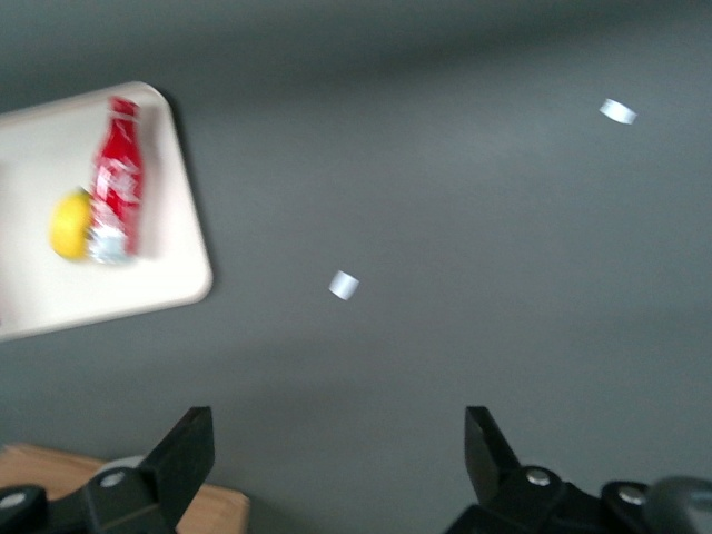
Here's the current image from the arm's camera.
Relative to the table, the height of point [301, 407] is 0.0cm.
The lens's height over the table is 52.0cm.
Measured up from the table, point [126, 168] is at 3.3cm.
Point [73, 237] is 4.6cm above the table.
